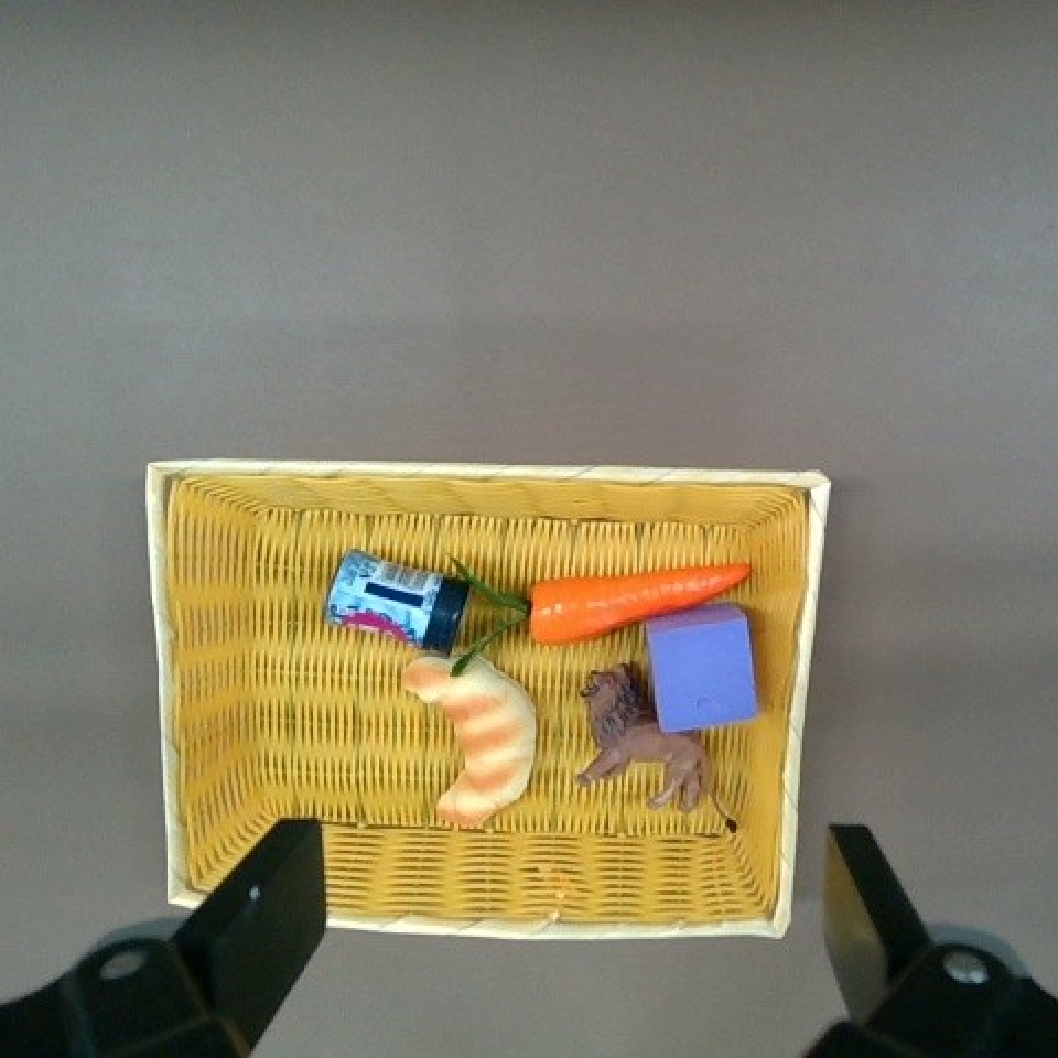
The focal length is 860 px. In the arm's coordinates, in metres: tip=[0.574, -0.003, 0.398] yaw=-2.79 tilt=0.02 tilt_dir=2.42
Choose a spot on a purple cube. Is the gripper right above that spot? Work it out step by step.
Purple cube: at (702, 666)
Where the gripper would land: (612, 545)
Gap right in the picture ≈ 0.053 m
Gap up in the picture ≈ -0.065 m
Picture right, in the arm's axes = (cos(yaw), sin(yaw)) = (cos(-2.79), sin(-2.79)) = (-0.939, -0.344)
Picture up, in the arm's axes = (-sin(yaw), cos(yaw)) = (0.344, -0.939)
Move = gap right × picture right + gap up × picture up = 0.053 × (-0.939, -0.344) + (-0.065) × (0.344, -0.939) = (-0.072, 0.043) m
Goal = tip + move = (0.574, -0.003) + (-0.072, 0.043) = (0.502, 0.040) m
Distance to move = √((-0.072)² + 0.043²) = 0.084 m
Lined up (within 0.02 m)? 0.084 ≥ 0.02, so no
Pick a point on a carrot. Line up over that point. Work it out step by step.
Carrot: at (635, 598)
Where the gripper would land: (612, 545)
Gap right in the picture ≈ 0.015 m
Gap up in the picture ≈ -0.030 m
Picture right, in the arm's axes = (cos(yaw), sin(yaw)) = (cos(-2.79), sin(-2.79)) = (-0.939, -0.344)
Picture up, in the arm's axes = (-sin(yaw), cos(yaw)) = (0.344, -0.939)
Move = gap right × picture right + gap up × picture up = 0.015 × (-0.939, -0.344) + (-0.030) × (0.344, -0.939) = (-0.024, 0.023) m
Goal = tip + move = (0.574, -0.003) + (-0.024, 0.023) = (0.550, 0.020) m
Distance to move = √((-0.024)² + 0.023²) = 0.033 m
Lined up to begin with (within 0.02 m)? 0.033 ≥ 0.02, so no
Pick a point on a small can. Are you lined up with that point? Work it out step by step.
Small can: at (393, 596)
Where the gripper would land: (612, 545)
Gap right in the picture ≈ -0.131 m
Gap up in the picture ≈ -0.022 m
Picture right, in the arm's axes = (cos(yaw), sin(yaw)) = (cos(-2.79), sin(-2.79)) = (-0.939, -0.344)
Picture up, in the arm's axes = (-sin(yaw), cos(yaw)) = (0.344, -0.939)
Move = gap right × picture right + gap up × picture up = -0.131 × (-0.939, -0.344) + (-0.022) × (0.344, -0.939) = (0.115, 0.066) m
Goal = tip + move = (0.574, -0.003) + (0.115, 0.066) = (0.689, 0.063) m
Distance to move = √(0.115² + 0.066²) = 0.133 m
Lined up (within 0.02 m)? 0.133 ≥ 0.02, so no
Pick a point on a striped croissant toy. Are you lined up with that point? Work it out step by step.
Striped croissant toy: at (481, 739)
Where the gripper would land: (612, 545)
Gap right in the picture ≈ -0.083 m
Gap up in the picture ≈ -0.116 m
Picture right, in the arm's axes = (cos(yaw), sin(yaw)) = (cos(-2.79), sin(-2.79)) = (-0.939, -0.344)
Picture up, in the arm's axes = (-sin(yaw), cos(yaw)) = (0.344, -0.939)
Move = gap right × picture right + gap up × picture up = -0.083 × (-0.939, -0.344) + (-0.116) × (0.344, -0.939) = (0.038, 0.137) m
Goal = tip + move = (0.574, -0.003) + (0.038, 0.137) = (0.612, 0.134) m
Distance to move = √(0.038² + 0.137²) = 0.142 m
Lined up (within 0.02 m)? 0.142 ≥ 0.02, so no
